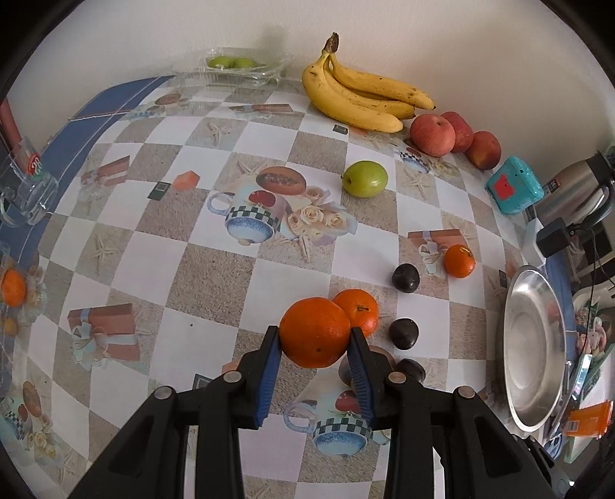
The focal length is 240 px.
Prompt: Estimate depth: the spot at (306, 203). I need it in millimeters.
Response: 229 millimeters

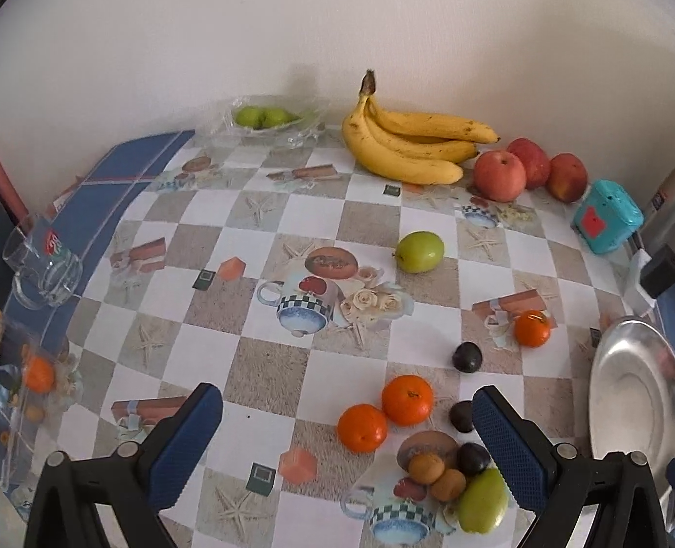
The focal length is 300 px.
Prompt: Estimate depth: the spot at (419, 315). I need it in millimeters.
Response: 268 millimeters

